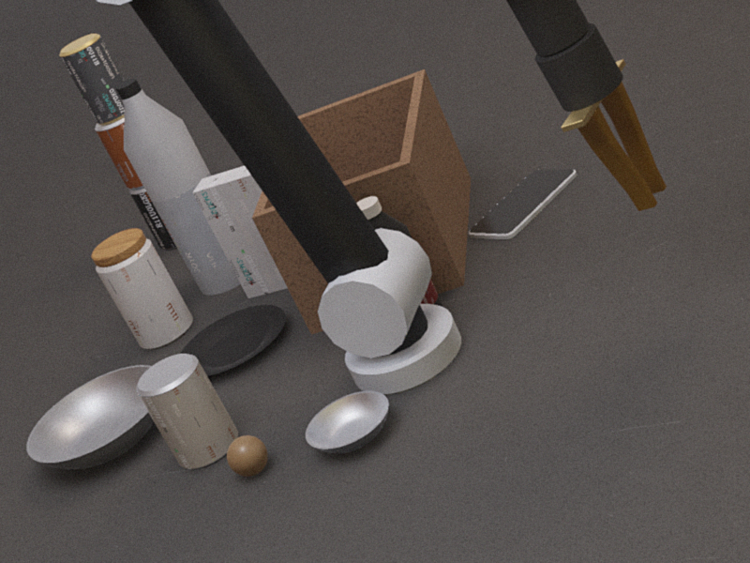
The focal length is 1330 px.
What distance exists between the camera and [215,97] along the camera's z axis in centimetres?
131.8

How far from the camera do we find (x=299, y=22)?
116.20 inches

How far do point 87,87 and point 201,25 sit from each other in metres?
0.71

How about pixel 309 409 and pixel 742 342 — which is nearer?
pixel 742 342

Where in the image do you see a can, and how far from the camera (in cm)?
(95,77), 194.7 cm

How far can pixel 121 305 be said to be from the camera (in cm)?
175.0

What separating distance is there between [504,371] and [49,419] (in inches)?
23.47

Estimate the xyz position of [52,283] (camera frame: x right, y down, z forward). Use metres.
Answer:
(-0.524, 0.004, 2.165)

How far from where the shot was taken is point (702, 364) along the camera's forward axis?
1.25 metres

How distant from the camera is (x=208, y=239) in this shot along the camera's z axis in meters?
1.82

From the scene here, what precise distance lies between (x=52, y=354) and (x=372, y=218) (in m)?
0.65

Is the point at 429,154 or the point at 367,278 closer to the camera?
the point at 367,278

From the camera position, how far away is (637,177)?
1.25m

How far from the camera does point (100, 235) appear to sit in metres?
2.27

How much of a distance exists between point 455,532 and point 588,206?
56.9 cm

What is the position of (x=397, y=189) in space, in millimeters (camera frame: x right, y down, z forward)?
(26, -106, 1525)

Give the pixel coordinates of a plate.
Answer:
(235, 338)

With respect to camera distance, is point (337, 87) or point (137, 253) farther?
point (337, 87)

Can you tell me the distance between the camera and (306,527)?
50.65 inches
